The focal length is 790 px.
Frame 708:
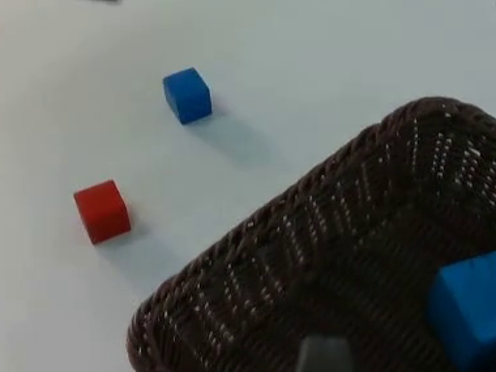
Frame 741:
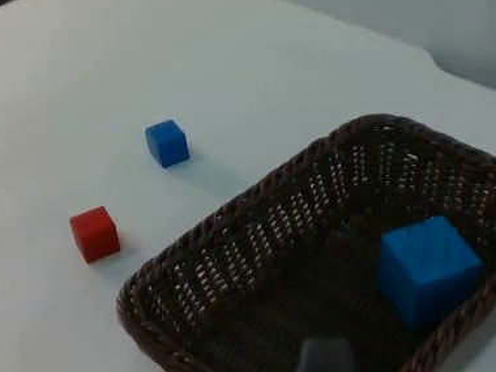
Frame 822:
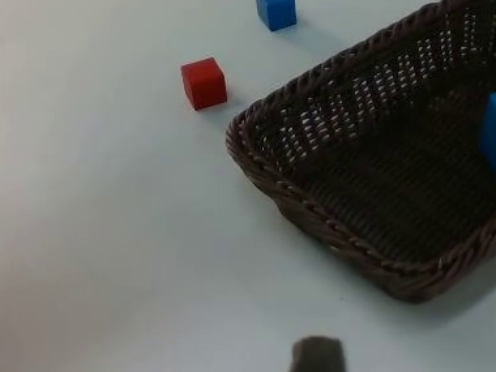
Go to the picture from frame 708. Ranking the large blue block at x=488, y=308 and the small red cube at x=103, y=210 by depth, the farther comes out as the small red cube.
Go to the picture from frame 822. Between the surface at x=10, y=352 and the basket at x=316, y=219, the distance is 20.5cm.
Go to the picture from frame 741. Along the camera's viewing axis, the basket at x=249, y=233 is 58.0cm out.
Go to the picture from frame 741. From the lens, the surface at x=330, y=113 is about 78.7cm away.
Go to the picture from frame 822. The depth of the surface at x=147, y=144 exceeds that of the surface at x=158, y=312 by 12.4cm.
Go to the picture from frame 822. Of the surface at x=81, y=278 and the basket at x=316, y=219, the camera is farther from the surface at x=81, y=278.
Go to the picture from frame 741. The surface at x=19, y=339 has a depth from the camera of 58.4cm.
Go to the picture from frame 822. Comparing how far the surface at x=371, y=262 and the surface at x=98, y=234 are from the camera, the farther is the surface at x=98, y=234.
